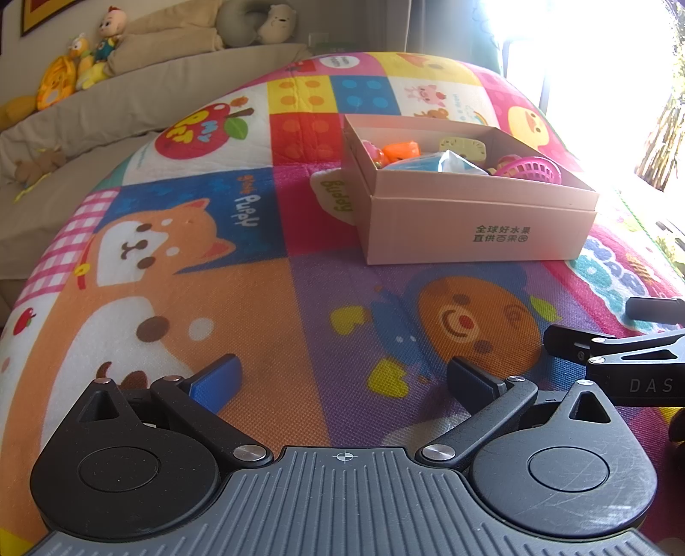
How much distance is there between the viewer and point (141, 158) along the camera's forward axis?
0.34m

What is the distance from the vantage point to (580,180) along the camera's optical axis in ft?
0.75

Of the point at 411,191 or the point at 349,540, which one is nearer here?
the point at 349,540

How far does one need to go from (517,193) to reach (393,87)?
369mm

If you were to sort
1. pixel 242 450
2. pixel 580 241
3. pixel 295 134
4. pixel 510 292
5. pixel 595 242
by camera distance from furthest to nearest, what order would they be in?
pixel 295 134 → pixel 595 242 → pixel 580 241 → pixel 510 292 → pixel 242 450

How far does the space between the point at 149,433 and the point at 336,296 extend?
14.3 cm

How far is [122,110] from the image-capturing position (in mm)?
855

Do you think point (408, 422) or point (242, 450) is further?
point (408, 422)

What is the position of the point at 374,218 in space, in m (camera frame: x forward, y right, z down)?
(0.193, 0.019, -0.039)

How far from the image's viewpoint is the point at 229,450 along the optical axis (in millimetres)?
61

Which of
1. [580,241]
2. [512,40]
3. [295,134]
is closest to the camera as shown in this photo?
[580,241]

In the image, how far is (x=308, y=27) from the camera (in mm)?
992

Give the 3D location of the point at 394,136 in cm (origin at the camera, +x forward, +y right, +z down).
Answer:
(33.2, 5.8, -16.5)

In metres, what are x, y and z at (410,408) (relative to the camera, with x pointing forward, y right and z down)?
(0.137, 0.031, 0.058)

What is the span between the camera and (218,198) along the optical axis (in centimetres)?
30.2

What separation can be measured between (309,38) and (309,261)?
1.28m

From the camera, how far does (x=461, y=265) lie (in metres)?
0.22

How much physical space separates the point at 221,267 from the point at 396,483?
7.77 inches

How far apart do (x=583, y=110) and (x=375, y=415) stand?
9.237 feet

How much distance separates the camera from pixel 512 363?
0.16m

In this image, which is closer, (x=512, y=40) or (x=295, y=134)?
(x=295, y=134)

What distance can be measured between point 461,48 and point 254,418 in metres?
1.37

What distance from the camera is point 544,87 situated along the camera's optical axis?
6.341 ft
